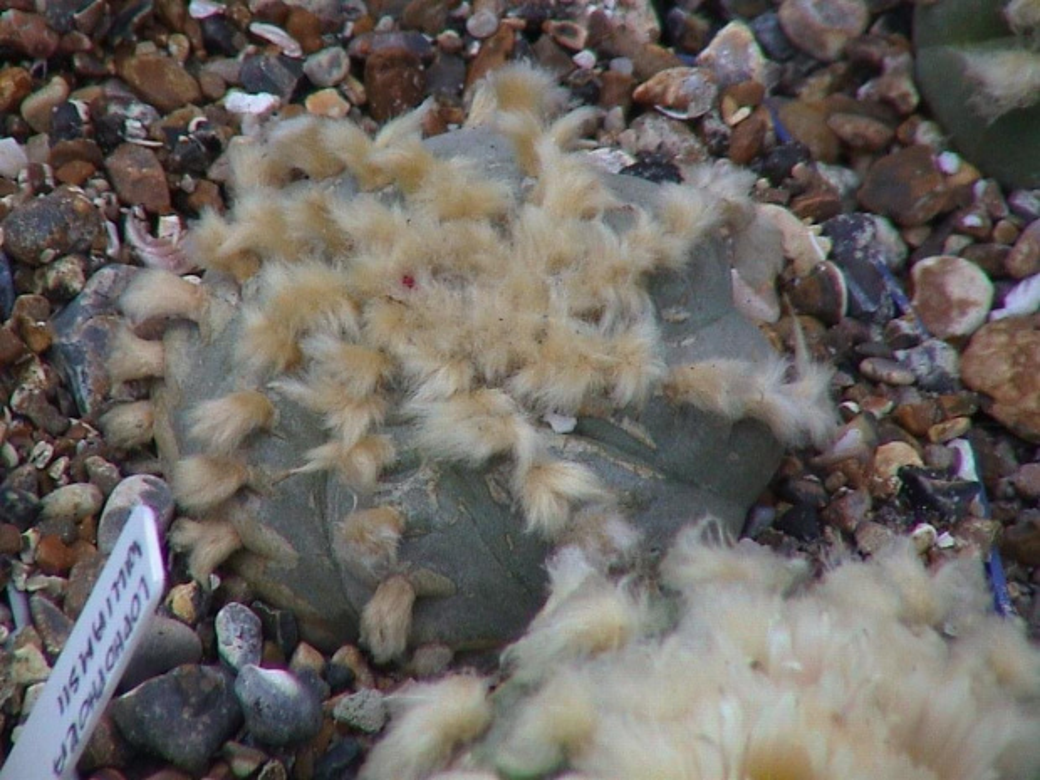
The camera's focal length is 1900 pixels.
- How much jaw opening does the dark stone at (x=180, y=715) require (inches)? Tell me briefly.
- The dark stone at (x=180, y=715) is roughly 0.7 in across.
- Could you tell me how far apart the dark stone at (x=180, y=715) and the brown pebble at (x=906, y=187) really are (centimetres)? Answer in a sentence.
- The vector from the dark stone at (x=180, y=715) to the brown pebble at (x=906, y=187) has a length of 16.1 cm.
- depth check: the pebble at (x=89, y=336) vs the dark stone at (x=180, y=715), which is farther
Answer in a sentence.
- Of the pebble at (x=89, y=336) and the dark stone at (x=180, y=715), the more distant from the viewpoint is the pebble.
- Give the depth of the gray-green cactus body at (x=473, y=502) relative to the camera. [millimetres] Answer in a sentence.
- The depth of the gray-green cactus body at (x=473, y=502) is 268 mm.
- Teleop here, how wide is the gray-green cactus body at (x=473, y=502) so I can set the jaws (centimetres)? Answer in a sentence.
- The width across the gray-green cactus body at (x=473, y=502) works out to 8.4 cm.
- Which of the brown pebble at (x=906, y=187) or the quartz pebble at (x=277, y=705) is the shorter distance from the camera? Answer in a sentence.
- Of the brown pebble at (x=906, y=187) and the quartz pebble at (x=277, y=705), the camera is closer to the quartz pebble.
